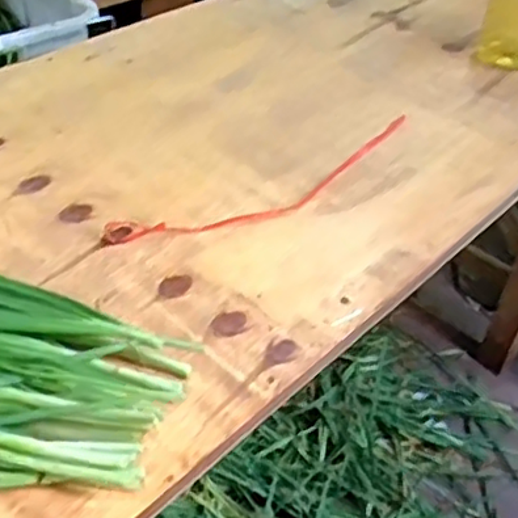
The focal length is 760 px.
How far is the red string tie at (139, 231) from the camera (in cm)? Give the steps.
Opposite edges: (100, 239), (398, 127)
Actual span ≈ 26.1 cm
Span in the image = sqrt((398 - 100)^2 + (239 - 127)^2) = 318 px
Distance from the camera = focal length * actual span / span in the image = 760 * 26.1 / 318 = 62.4 cm
